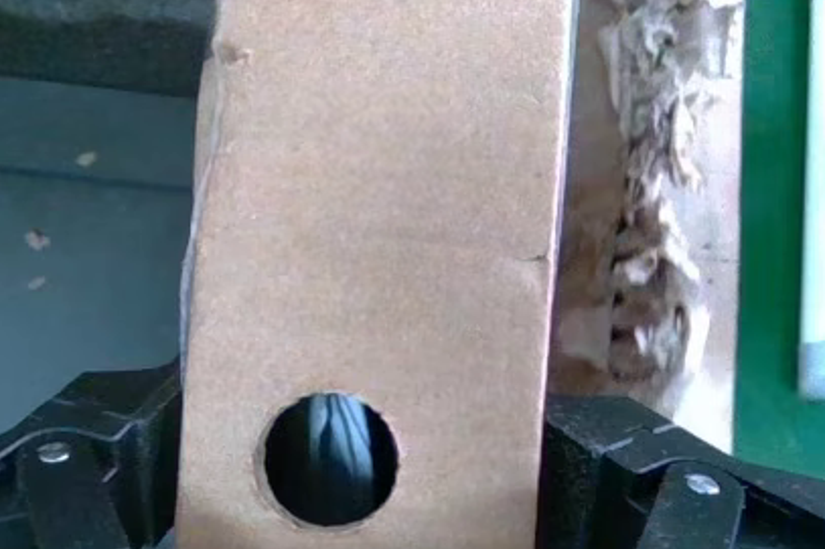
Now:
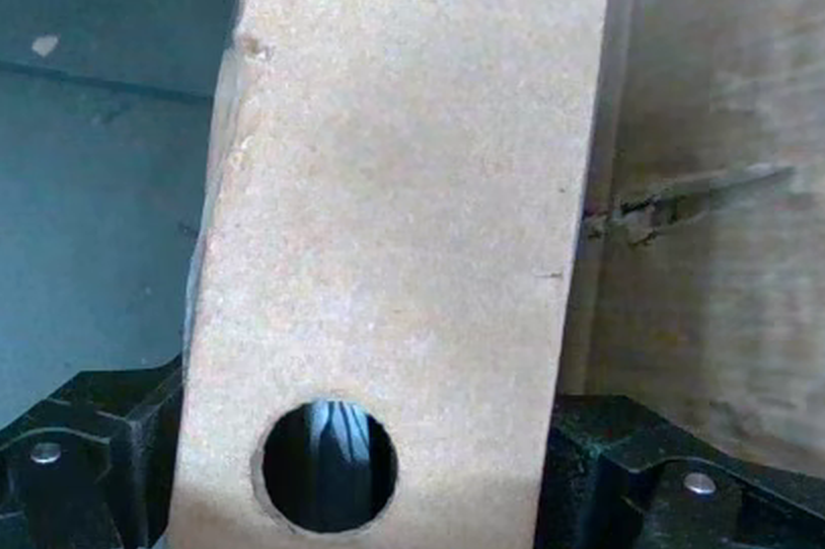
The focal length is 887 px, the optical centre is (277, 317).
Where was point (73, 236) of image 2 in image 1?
[108, 292]
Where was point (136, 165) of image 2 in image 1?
[151, 239]
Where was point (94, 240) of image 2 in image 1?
[123, 294]
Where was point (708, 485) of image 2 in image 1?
on the gripper
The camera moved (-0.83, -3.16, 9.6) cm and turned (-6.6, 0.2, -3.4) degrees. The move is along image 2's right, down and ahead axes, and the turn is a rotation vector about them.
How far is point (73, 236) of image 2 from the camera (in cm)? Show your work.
In image 1: (108, 292)
Lens distortion: small
With the camera's turn undone = (108, 292) rotated by (6.6, -0.2, 3.4) degrees = (108, 179)
Disparity in y = 179 - 236 = -57 px
Pixels from centre = 179 - 317 = -138 px
Depth = (focal length * move down - pixels from centre * move ahead) / disparity = (887 * (-3.16) - (-138) * 9.6) / (-57) = (-2802.92 - (-1324.8)) / (-57) = -1478.12 / (-57) = 25.9 cm
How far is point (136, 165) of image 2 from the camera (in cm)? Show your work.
In image 1: (151, 239)
Lens distortion: small
With the camera's turn undone = (151, 239) rotated by (6.6, -0.2, 3.4) degrees = (154, 127)
Disparity in y = 127 - 165 = -38 px
Pixels from centre = 127 - 317 = -190 px
Depth = (focal length * move down - pixels from centre * move ahead) / disparity = (887 * (-3.16) - (-190) * 9.6) / (-38) = (-2802.92 - (-1824)) / (-38) = -978.92 / (-38) = 25.8 cm
